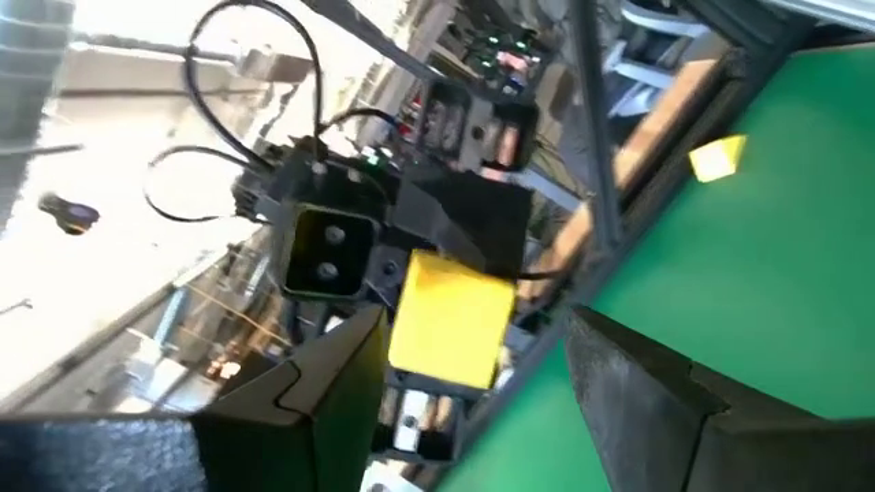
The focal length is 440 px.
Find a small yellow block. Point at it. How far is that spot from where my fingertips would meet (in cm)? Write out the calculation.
Where the fingertips would meet: pixel (481, 327), depth ≈ 11.0 cm
Small yellow block: pixel (457, 301), depth ≈ 13.5 cm
Forward = object depth - fingertip depth = 13.5 - 11.0 = 2.5 cm
Right of the fingertips ≈ -0.5 cm
Down from the fingertips ≈ -0.4 cm
Distance = √(forward² + right² + down²) = √(2.5² + (-0.5)² + (-0.4)²) = 2.6 cm
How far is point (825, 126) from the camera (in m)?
0.300
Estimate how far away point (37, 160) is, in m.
2.743
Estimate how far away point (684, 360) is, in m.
0.076
